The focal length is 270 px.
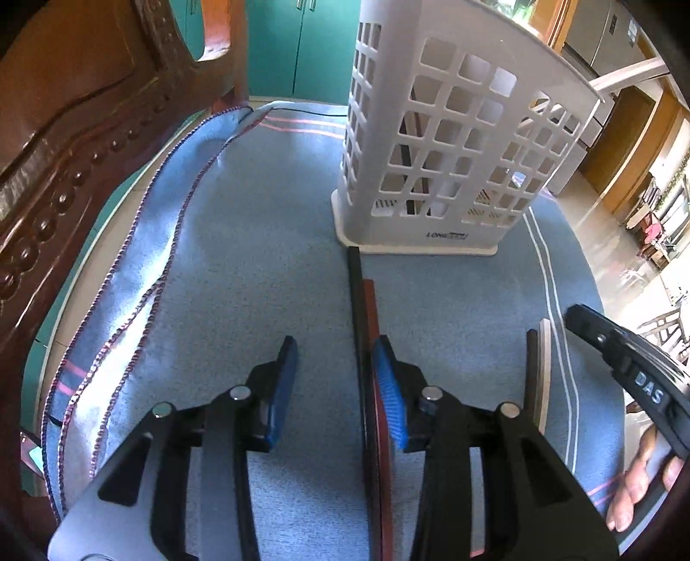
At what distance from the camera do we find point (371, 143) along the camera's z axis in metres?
0.110

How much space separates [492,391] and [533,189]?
13.1 cm

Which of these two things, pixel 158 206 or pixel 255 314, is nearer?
pixel 255 314

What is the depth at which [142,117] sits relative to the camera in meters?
0.093

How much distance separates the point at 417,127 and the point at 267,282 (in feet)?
0.360

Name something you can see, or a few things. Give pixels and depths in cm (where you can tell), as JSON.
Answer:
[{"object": "carved wooden chair", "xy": [65, 142]}, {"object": "white plastic utensil holder", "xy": [436, 142], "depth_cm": 10.5}, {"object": "blue towel", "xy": [268, 241], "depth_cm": 15.5}]

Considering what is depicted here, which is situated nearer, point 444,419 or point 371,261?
point 444,419

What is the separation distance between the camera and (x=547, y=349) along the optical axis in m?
0.134

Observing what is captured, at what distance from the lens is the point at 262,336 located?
12.6 centimetres

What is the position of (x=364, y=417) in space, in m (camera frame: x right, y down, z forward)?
(0.014, 0.066, 0.113)

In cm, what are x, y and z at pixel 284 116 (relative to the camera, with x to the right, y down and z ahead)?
(-5.0, -16.3, 22.9)

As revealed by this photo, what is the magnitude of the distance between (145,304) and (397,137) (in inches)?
5.83

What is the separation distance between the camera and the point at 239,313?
0.424 ft

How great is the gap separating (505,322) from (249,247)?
0.573 feet

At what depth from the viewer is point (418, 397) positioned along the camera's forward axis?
77 mm

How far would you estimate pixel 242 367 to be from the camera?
0.379 feet

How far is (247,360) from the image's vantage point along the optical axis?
0.118 metres

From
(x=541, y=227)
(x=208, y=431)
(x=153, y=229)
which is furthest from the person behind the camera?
(x=541, y=227)
